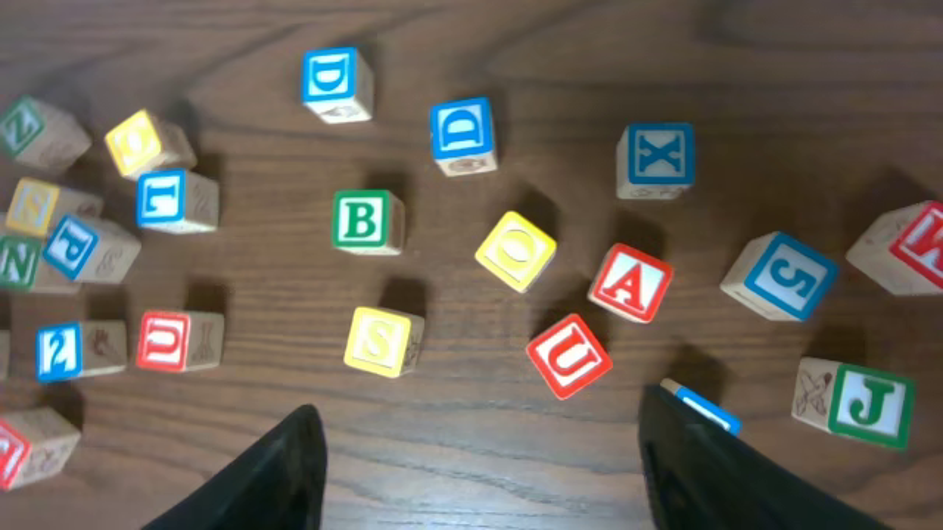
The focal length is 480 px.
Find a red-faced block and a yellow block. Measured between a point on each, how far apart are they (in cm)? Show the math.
Red-faced block: pixel (570, 359), depth: about 22.2 cm
Yellow block: pixel (377, 340), depth: about 23.8 cm
Difference in the image plane: about 9.3 cm
Depth difference = 23.8 - 22.2 = 1.6 cm
Distance = sqrt(difference in the image plane^2 + depth difference^2) = sqrt(9.3^2 + 1.6^2) = 9.4 cm
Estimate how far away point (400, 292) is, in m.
0.27
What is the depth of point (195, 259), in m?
0.29
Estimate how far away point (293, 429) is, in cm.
8.3
